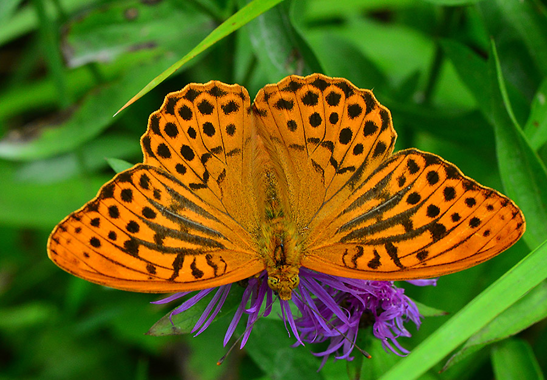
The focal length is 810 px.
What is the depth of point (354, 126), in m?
0.11
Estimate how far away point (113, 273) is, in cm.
9.8
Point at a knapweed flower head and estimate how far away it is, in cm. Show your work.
Location: (318, 312)
Edges: (153, 302), (420, 317)
Apparent size = √((420 − 153)² + (317 − 302)²) = 267 px
Real size ≈ 3.7 cm
Depth = focal length × real size / apparent size = 810 × 3.7 / 267 = 11.2 cm
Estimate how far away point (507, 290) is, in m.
0.10
